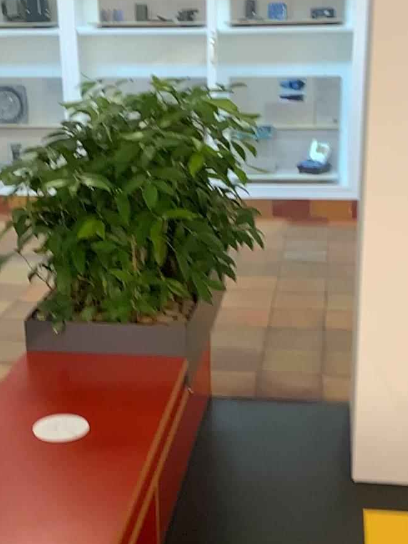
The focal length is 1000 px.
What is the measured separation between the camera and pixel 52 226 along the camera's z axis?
3.02m

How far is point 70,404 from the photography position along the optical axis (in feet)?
8.67

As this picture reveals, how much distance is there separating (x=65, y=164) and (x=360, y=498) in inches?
52.8

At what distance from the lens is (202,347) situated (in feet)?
10.6

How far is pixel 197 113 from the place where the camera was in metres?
3.16

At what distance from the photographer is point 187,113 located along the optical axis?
124 inches

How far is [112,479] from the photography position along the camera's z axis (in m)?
2.27

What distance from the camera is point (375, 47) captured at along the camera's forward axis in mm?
2711

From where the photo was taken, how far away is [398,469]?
10.0 ft

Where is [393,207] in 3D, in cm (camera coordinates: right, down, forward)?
(54, -18, 285)

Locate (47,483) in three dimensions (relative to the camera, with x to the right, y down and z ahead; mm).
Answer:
(-355, 479, 2244)

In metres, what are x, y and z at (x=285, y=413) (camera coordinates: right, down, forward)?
(0.30, 0.51, 3.61)

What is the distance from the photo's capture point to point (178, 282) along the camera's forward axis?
10.0 feet
